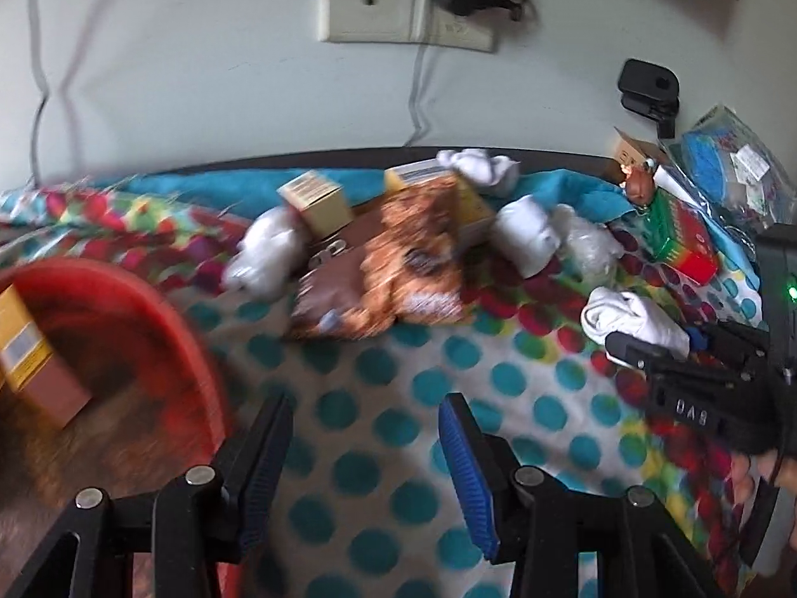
i need to know: does the small box seen at (317,201) go farther from the camera or closer to the camera when it's moved to the yellow box seen at (32,360)?

closer

Would a finger opening of 7.9 cm be too small for the small box seen at (317,201)? Answer yes or no.

no

Toward which side of the frame must the red tray seen at (181,328) be moved to get to the yellow box seen at (32,360)? Say left or right.

left

I need the small box seen at (317,201) at the yellow box seen at (32,360). Do I move it left or right in the picture?

left

On the screen, to get to the yellow box seen at (32,360), which vertical direction does the small box seen at (317,201) need to take?

down

